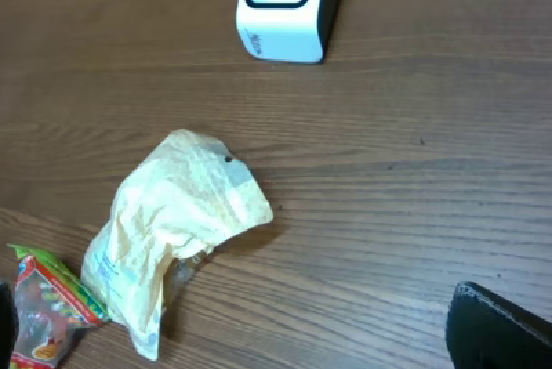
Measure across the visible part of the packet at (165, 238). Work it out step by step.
Actual span ≈ 18.3 cm
Endpoints: (108, 308), (232, 158)
Apparent span = √((232 − 108)² + (308 − 158)²) = 195 px
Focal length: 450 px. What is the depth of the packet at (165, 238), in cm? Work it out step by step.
Depth = focal length × actual span / apparent span = 450 × 18.3 / 195 = 42.2 cm
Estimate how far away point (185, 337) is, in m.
0.411
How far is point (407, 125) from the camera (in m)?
0.406
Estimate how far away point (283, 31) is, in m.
0.446
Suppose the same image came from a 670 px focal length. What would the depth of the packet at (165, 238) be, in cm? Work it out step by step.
Depth = focal length × actual span / apparent span = 670 × 18.3 / 195 = 62.9 cm
